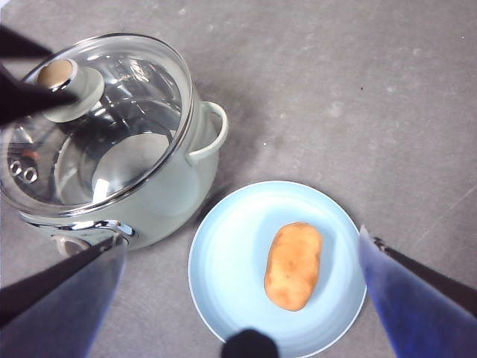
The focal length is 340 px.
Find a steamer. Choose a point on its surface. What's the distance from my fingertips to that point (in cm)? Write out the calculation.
Where the fingertips would meet: at (244, 242), depth ≈ 13.4 cm
Steamer: at (187, 187), depth ≈ 37.7 cm
Ahead = object depth − fingertip depth = 37.7 − 13.4 = 24.3 cm
Right of the fingertips ≈ -6.4 cm
Down from the fingertips ≈ -1.5 cm
Straight-line distance = √(ahead² + right² + down²) = √(24.3² + (-6.4)² + (-1.5)²) = 25.2 cm
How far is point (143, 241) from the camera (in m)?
0.39
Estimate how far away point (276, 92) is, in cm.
52.3
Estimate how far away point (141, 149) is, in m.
0.48
